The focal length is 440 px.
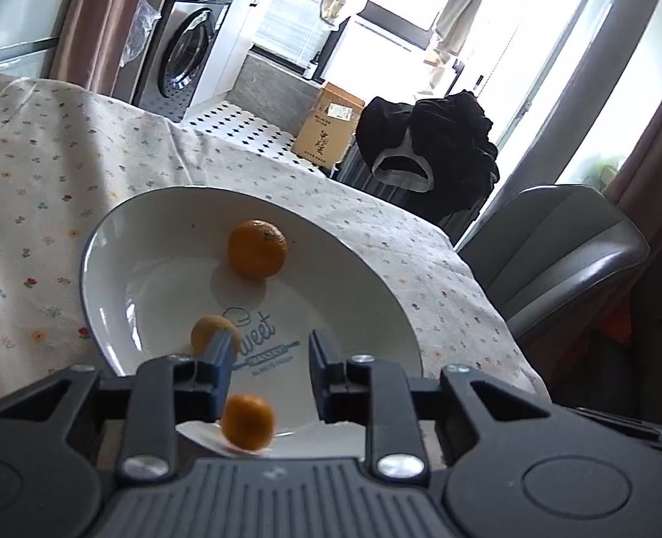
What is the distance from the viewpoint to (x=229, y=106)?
257.6cm

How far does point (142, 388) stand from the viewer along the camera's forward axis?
8.1 cm

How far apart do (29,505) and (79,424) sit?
0.026 meters

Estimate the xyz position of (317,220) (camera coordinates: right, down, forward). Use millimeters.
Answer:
(-12, -46, 414)

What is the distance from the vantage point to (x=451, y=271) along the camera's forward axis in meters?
0.479

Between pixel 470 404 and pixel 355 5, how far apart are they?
2252 mm

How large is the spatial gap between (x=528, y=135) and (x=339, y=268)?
127.1cm

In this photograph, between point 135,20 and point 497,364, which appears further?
point 135,20

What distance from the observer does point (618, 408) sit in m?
1.050

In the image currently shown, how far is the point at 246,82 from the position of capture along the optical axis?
254.9 centimetres

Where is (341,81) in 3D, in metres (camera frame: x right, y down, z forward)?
(0.092, -1.182, 2.593)

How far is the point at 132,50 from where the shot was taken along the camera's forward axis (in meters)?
1.214

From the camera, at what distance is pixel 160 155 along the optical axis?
366 mm

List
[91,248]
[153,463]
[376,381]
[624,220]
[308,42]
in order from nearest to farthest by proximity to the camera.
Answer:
[153,463]
[376,381]
[91,248]
[624,220]
[308,42]

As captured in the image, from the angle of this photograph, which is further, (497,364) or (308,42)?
(308,42)

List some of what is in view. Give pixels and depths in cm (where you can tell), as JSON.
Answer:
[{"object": "small round tan fruit", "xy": [208, 329]}, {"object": "larger orange mandarin", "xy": [256, 248], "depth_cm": 27.9}, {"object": "small orange mandarin", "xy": [248, 421], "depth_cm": 15.7}]

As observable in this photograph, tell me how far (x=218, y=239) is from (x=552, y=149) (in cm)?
119.6

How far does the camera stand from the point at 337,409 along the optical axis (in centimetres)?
10.2
